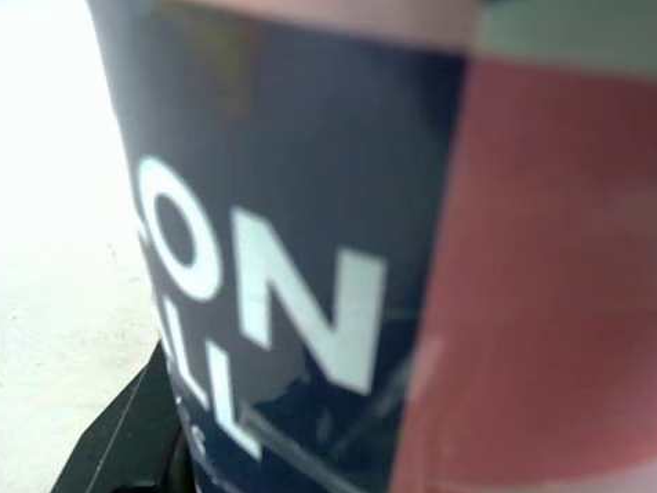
### Answer this for the image: the spot at (x=6, y=457) closer to the camera than the spot at (x=460, y=4)? Answer in JSON.
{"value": false}

### Answer this for the image: the spot at (x=555, y=2) closer to the camera than the spot at (x=39, y=352)? Answer in JSON.
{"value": true}

### Answer this for the image: the spot at (x=648, y=129) closer to the camera than the spot at (x=111, y=472)? Answer in JSON.
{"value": true}

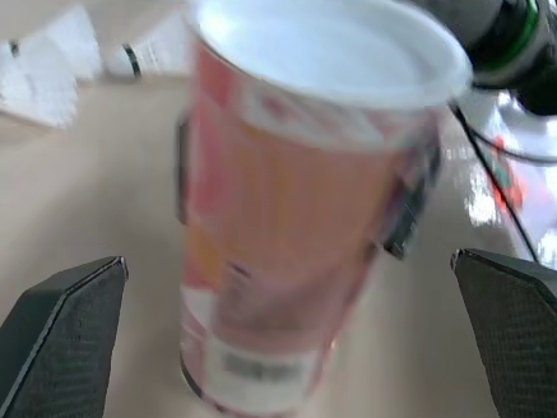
### Answer this for the image: the spot at (x=212, y=256) closer to the camera than the spot at (x=523, y=283)? Answer in JSON.
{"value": false}

### Answer this for the image: the spot at (x=214, y=277) closer to the camera than the spot at (x=172, y=405)? Answer in JSON.
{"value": true}

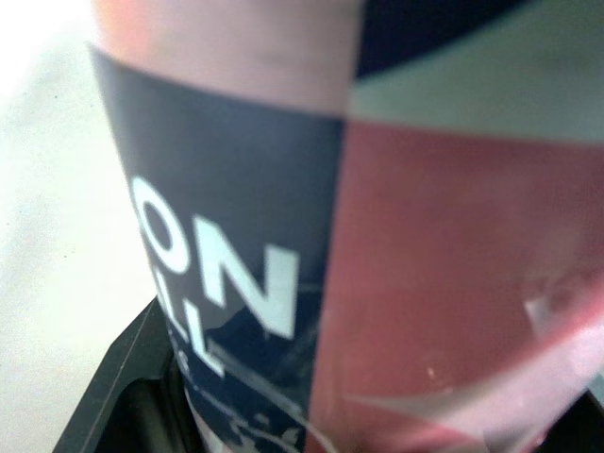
### Answer this for the image: the spot at (x=28, y=142) closer to the camera than the spot at (x=21, y=295)? Answer in JSON.
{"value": false}

### Answer this for the image: the spot at (x=359, y=238) closer to the camera than the spot at (x=155, y=327)? Answer in JSON.
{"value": true}

